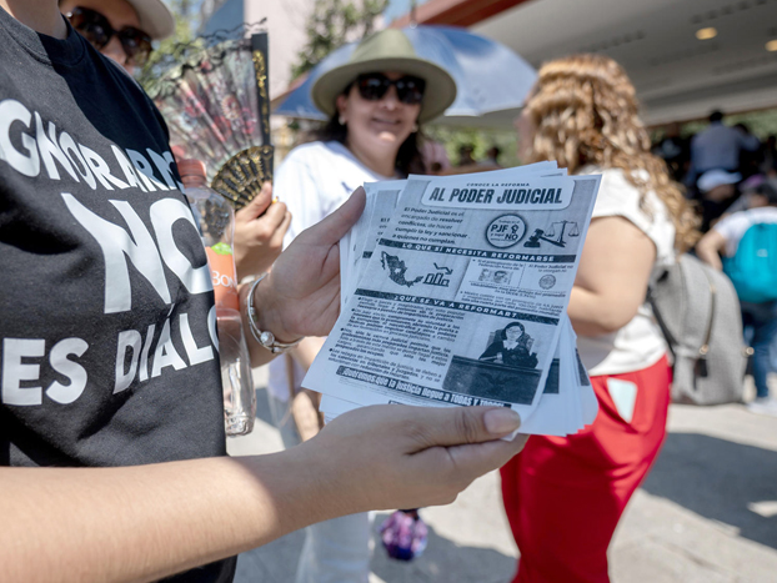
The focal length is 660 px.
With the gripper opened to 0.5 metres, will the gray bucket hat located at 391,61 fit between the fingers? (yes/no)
yes
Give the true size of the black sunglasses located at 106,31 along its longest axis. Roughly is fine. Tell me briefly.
Maybe 0.2 metres.
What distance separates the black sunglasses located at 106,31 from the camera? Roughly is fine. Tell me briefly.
About 1.3 metres.
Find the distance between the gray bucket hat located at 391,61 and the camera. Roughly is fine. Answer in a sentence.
Its depth is about 1.3 metres.
